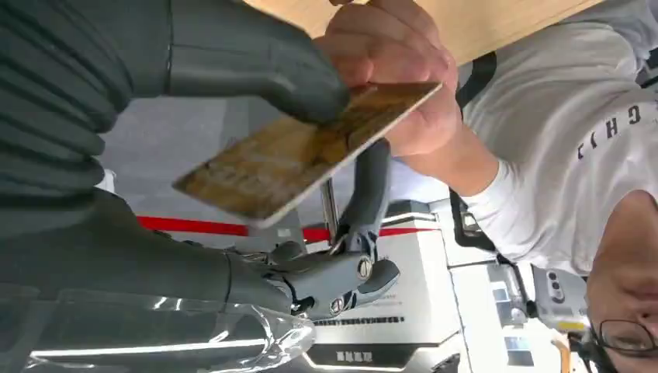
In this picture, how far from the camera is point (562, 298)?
139.9 cm.
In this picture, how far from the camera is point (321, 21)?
37.8 cm.
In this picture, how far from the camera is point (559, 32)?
62.9 cm.
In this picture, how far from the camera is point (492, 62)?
65.7 cm.
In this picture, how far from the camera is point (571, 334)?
136.0 cm.
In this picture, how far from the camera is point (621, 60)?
60.6 cm.
